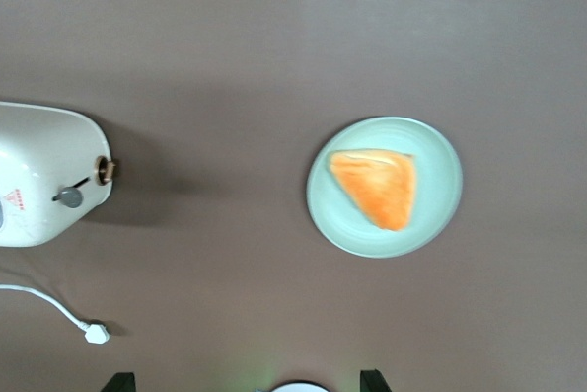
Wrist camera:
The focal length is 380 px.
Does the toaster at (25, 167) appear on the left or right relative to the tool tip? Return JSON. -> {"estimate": "left"}
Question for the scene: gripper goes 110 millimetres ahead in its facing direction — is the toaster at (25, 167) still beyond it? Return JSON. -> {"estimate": true}
